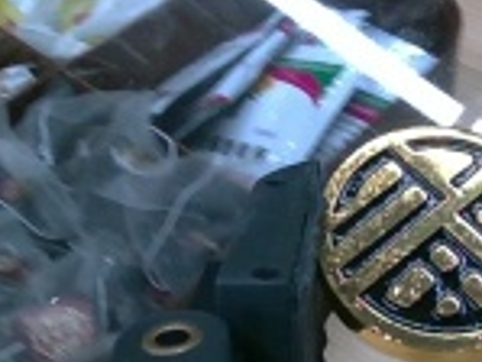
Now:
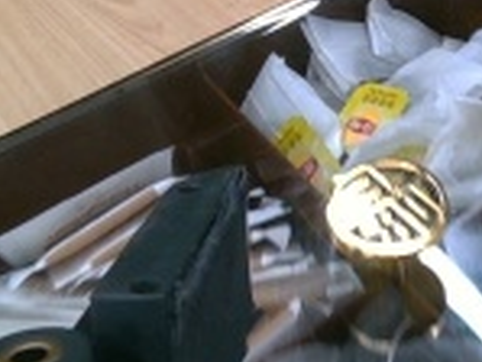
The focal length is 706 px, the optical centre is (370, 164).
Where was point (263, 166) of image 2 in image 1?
out of view
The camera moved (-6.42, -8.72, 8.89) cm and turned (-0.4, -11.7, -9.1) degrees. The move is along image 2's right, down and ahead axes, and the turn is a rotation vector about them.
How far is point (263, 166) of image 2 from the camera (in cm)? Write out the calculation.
Match in image 1: out of view, so can't triangulate
Depth by eye: about 25.7 cm
